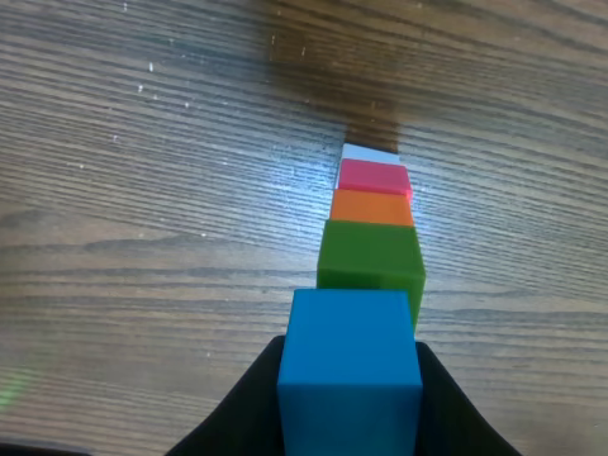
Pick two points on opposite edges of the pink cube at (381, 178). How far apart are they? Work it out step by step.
Actual size ≈ 2.5 cm
Edge pixels: (341, 171), (409, 184)
Size in the image = √((409 − 341)² + (184 − 171)²) = 69 px
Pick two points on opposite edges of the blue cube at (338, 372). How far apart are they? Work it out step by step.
Actual size ≈ 2.5 cm
Edge pixels: (280, 372), (419, 372)
Size in the image = 419 − 280 = 139 px
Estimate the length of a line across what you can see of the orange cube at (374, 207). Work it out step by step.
Actual size ≈ 2.4 cm
Edge pixels: (333, 204), (409, 211)
Size in the image = √((409 − 333)² + (211 − 204)²) = 76 px
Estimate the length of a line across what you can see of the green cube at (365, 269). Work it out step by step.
Actual size ≈ 2.6 cm
Edge pixels: (318, 261), (424, 279)
Size in the image = √((424 − 318)² + (279 − 261)²) = 108 px
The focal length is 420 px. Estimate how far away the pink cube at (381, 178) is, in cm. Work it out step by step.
Depth = focal length × actual size / size in the image = 420 × 2.5 / 69 = 15.2 cm
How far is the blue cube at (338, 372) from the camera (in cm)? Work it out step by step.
Depth = focal length × actual size / size in the image = 420 × 2.5 / 139 = 7.6 cm
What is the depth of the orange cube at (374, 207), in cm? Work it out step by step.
Depth = focal length × actual size / size in the image = 420 × 2.4 / 76 = 13.3 cm
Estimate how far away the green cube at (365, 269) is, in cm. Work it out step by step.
Depth = focal length × actual size / size in the image = 420 × 2.6 / 108 = 10.1 cm
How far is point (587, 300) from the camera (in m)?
0.23
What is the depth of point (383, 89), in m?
0.18
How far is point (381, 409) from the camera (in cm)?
7.0
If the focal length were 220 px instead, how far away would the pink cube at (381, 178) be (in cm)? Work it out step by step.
Depth = focal length × actual size / size in the image = 220 × 2.5 / 69 = 8.0 cm
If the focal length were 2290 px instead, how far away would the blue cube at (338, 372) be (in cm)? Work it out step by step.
Depth = focal length × actual size / size in the image = 2290 × 2.5 / 139 = 41.2 cm
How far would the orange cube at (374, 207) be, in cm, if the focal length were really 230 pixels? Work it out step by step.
Depth = focal length × actual size / size in the image = 230 × 2.4 / 76 = 7.3 cm
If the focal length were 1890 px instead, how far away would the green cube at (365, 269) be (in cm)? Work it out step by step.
Depth = focal length × actual size / size in the image = 1890 × 2.6 / 108 = 45.5 cm
